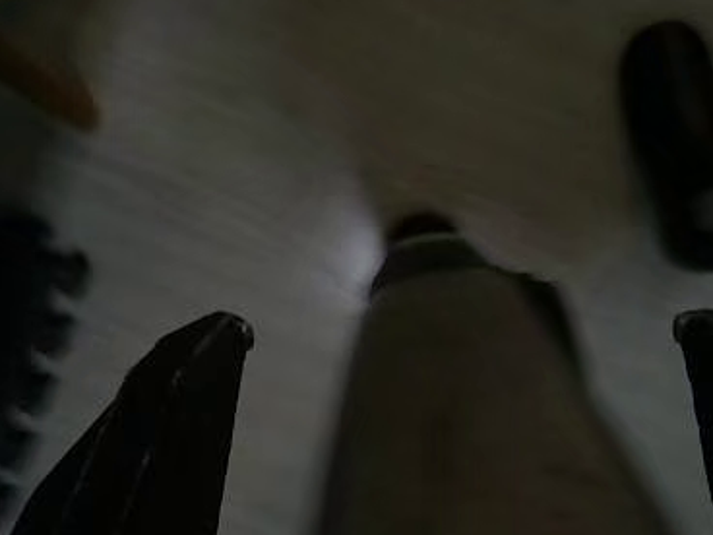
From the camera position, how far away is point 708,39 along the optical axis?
562mm

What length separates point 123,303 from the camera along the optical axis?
0.61 meters

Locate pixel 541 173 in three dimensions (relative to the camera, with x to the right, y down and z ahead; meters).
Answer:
(0.139, -0.071, 0.585)

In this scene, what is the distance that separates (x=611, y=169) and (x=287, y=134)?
0.24 m

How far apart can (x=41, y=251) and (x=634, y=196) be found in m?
0.45

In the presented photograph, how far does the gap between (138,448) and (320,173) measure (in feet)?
1.69

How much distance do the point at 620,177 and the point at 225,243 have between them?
0.30 meters

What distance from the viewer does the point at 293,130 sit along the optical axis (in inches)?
22.90

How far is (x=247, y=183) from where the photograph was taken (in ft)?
1.93

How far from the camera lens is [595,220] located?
0.59m

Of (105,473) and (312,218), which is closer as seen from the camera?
(105,473)

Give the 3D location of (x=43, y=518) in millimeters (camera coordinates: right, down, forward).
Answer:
(-28, 23, 74)

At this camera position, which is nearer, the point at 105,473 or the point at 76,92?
the point at 105,473

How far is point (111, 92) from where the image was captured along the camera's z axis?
58.1 cm

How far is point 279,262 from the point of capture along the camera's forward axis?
60.0 centimetres

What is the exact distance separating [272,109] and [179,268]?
138 mm

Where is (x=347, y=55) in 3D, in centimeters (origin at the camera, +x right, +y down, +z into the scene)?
(-0.6, -15.3, 57.0)

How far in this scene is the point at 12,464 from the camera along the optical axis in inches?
25.10

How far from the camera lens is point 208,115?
58.1 centimetres

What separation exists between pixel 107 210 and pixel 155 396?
54.0cm
